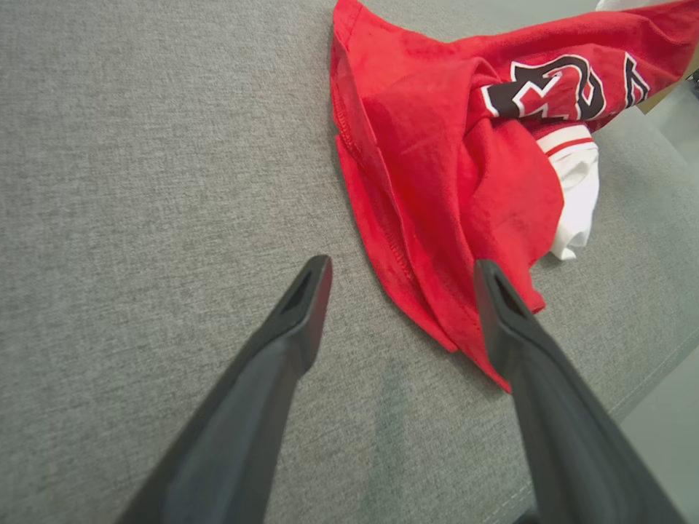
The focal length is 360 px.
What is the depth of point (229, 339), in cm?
11.9
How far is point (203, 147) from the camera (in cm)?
14.6
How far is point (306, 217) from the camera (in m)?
0.152
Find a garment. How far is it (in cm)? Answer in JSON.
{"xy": [435, 145], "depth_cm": 15.4}
